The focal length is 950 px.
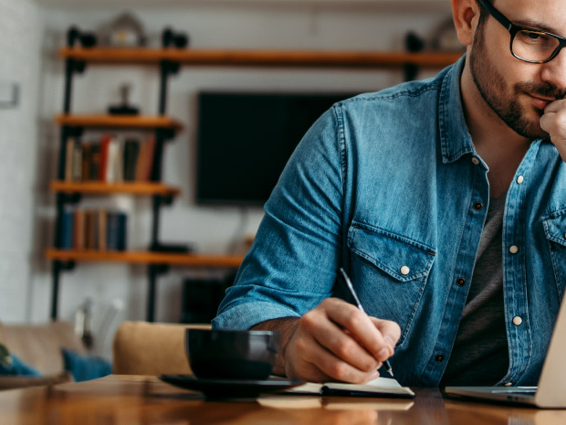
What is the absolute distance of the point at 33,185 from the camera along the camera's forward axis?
18.3ft

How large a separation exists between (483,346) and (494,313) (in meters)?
0.05

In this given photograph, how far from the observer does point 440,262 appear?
48.4 inches

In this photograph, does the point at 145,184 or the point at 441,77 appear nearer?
the point at 441,77

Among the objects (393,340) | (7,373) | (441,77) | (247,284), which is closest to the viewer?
(393,340)

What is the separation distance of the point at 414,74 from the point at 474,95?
3.89m

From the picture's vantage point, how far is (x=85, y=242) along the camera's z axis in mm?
5389

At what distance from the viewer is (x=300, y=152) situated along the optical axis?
129cm

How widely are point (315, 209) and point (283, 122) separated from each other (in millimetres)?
4076

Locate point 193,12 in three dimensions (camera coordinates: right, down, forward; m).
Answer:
(-0.50, -1.14, 5.53)

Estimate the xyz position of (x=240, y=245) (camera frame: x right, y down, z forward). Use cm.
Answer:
(-23, 18, 537)

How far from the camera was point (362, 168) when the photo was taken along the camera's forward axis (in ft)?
4.13

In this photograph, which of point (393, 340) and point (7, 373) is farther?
point (7, 373)

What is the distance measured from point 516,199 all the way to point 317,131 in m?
0.29

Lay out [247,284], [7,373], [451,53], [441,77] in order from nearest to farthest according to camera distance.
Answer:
[247,284], [441,77], [7,373], [451,53]

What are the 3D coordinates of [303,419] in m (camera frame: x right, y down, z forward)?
(0.01, 0.14, 0.64)

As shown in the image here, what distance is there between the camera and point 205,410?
0.69 m

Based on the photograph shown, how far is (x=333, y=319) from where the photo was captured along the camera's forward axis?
810mm

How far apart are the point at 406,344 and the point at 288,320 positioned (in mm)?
266

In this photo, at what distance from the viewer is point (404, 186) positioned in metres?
1.27

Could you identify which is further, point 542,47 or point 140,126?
point 140,126

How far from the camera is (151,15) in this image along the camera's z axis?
18.3ft

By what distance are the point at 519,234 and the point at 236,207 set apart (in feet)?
13.9
